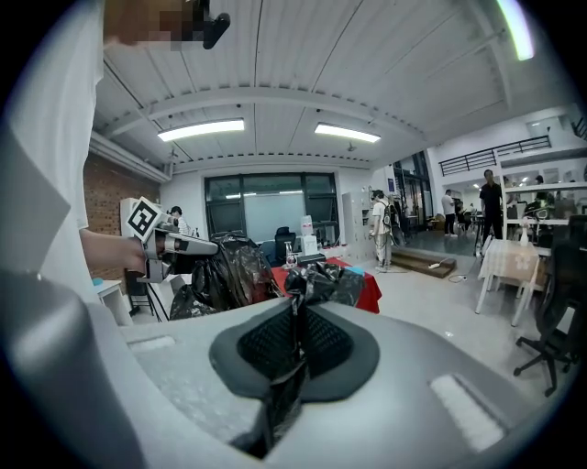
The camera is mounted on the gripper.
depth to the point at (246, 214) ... 346 centimeters
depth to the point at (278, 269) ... 124 centimeters
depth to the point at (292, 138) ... 252 centimeters
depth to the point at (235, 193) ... 341 centimeters
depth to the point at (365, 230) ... 342 centimeters
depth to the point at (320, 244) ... 386 centimeters
